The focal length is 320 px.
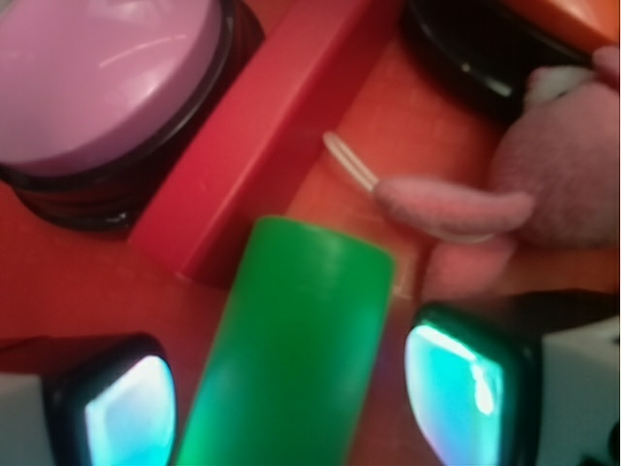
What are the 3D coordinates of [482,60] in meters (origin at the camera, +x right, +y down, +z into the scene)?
(0.044, -0.042, 0.071)

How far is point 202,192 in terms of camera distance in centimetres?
5.4

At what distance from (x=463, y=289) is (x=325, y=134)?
48 millimetres

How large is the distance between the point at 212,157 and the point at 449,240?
0.051 meters

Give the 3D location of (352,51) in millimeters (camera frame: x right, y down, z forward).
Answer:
(13, -42, 70)

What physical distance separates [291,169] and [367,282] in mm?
31

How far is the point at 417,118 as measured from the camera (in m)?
0.084

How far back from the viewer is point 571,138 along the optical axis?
49 mm

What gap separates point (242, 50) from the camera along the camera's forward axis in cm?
6.9

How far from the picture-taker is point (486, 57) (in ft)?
0.232

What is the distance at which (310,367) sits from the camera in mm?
48

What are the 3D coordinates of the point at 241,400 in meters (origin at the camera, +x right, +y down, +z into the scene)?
(-0.008, 0.025, 0.048)

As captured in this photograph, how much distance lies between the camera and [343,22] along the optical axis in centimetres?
6.2

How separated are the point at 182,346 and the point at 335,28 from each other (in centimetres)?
7.8

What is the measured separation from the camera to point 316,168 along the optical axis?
8.3 centimetres

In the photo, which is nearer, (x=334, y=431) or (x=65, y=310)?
(x=334, y=431)

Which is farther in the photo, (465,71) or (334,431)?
(465,71)

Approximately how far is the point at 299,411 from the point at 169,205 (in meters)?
0.039

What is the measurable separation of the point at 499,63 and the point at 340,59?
0.038m

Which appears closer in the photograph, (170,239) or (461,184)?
(170,239)

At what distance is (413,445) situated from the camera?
6.8cm
